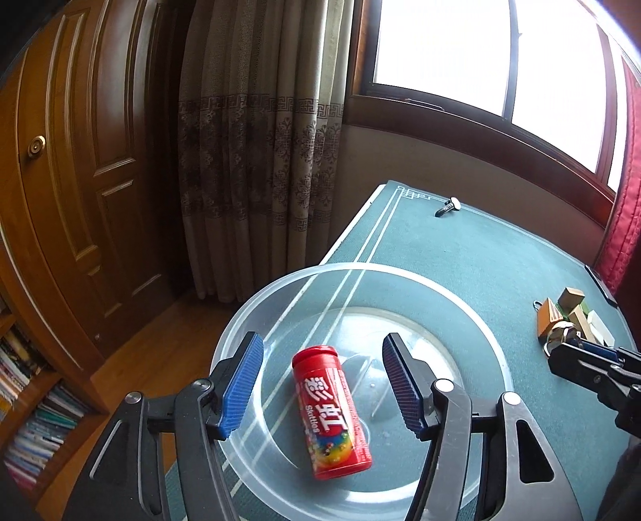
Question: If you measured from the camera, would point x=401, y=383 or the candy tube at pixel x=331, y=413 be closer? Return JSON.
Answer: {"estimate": "point x=401, y=383"}

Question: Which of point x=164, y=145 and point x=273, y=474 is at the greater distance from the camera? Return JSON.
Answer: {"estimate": "point x=164, y=145"}

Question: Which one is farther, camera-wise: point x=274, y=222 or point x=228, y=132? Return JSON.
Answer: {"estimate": "point x=274, y=222"}

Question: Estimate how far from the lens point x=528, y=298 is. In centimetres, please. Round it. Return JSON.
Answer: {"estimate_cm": 27}

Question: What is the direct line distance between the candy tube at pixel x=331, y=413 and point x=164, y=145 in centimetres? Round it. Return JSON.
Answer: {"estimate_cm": 107}

